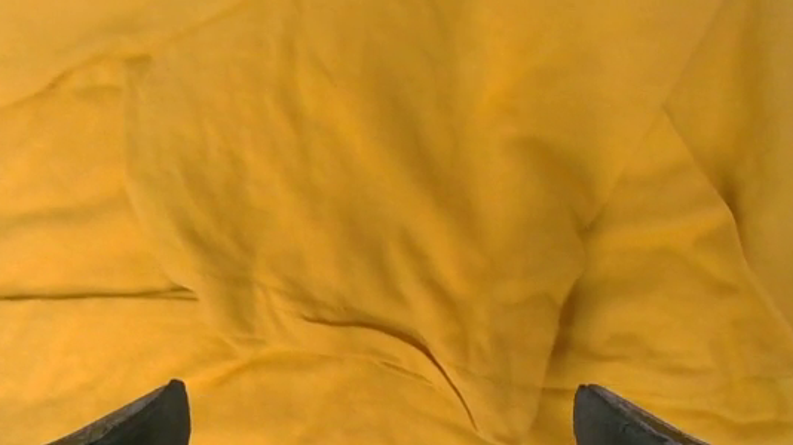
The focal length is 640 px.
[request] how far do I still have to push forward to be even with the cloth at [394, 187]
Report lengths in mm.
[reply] The cloth at [394, 187] is 93 mm ahead.
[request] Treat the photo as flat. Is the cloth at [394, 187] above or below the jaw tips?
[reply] The cloth at [394, 187] appears above the jaw tips in the photo.
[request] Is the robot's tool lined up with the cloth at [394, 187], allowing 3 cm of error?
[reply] Yes.
